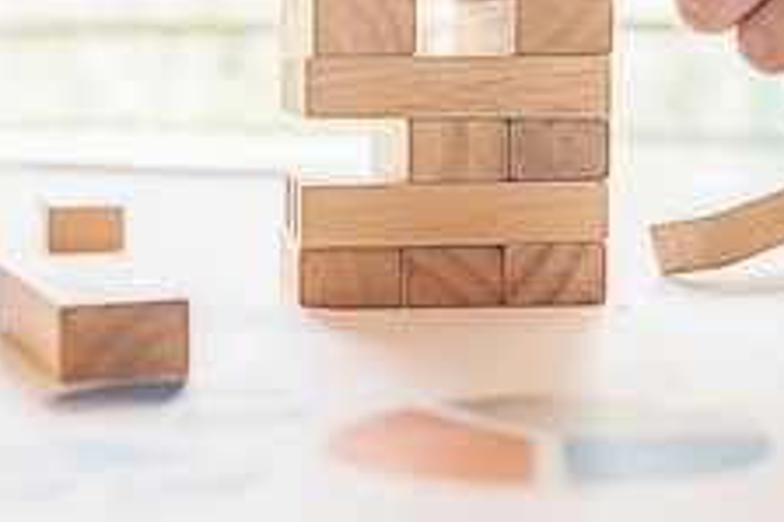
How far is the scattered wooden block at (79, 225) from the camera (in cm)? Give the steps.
Edge pixels: (44, 228), (126, 228)
Actual size: about 2.3 cm
Apparent size = 126 - 44 = 82 px
Focal length: about 1730 px
Distance = focal length * actual size / apparent size = 1730 * 2.3 / 82 = 48.5 cm
